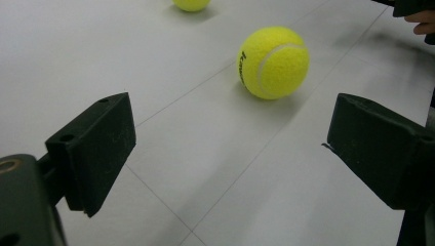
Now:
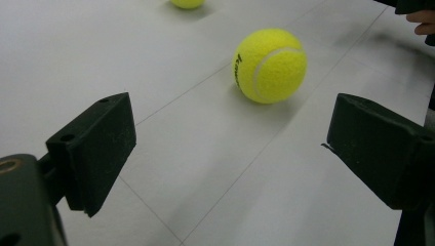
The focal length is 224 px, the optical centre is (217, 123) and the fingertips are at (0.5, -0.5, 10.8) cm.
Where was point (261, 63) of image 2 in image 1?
[265, 59]
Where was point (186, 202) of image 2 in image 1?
[194, 193]
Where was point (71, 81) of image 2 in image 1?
[77, 81]
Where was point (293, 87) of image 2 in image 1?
[297, 82]
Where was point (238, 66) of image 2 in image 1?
[242, 62]
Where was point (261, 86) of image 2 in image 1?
[265, 82]
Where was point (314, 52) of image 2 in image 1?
[316, 51]
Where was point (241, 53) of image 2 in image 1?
[245, 50]
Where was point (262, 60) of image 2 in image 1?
[265, 57]
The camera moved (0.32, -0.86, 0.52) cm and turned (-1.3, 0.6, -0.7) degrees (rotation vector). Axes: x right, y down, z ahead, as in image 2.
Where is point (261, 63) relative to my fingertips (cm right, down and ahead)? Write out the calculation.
Same point in image 1: (265, 59)
Lens distortion: small
Without the rotation = (265, 59) rotated by (1.3, -0.6, 0.7) degrees = (264, 54)
Shift in y = 54 - 63 = -9 px, too small to triangulate
Depth ≈ 17.7 cm
Right of the camera = (x - centre x) · depth / focal length = (261 - 217) · 17.7 / 224 = 3.5 cm
Down from the camera = (y - centre y) · depth / focal length = (63 - 123) · 17.7 / 224 = -4.7 cm
From the fingertips = (right, down, depth) - fingertips = (3.5, -4.7, 17.7) - (0.5, -0.5, 10.8) = (3.0, -4.2, 6.9) cm
Between the fingers? no
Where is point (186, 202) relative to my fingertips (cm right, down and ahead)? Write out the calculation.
Same point in image 1: (194, 193)
Lens distortion: small
Without the rotation = (194, 193) rotated by (1.3, -0.6, 0.7) degrees = (191, 187)
Shift in y = 187 - 202 = -15 px
Pixels from centre = 187 - 123 = 64 px
Depth = (focal length · move down - pixels from centre · move ahead) / shift = (224 · (-0.86) - 64 · 0.52) / (-15) = (-192.64 - 33.28) / (-15) = -225.92 / (-15) = 15.1 cm
Right of the camera = (x - centre x) · depth / focal length = (186 - 217) · 15.1 / 224 = -2.1 cm
Down from the camera = (y - centre y) · depth / focal length = (202 - 123) · 15.1 / 224 = 5.3 cm
From the fingertips = (right, down, depth) - fingertips = (-2.1, 5.3, 15.1) - (0.5, -0.5, 10.8) = (-2.6, 5.8, 4.3) cm
Between the fingers? no
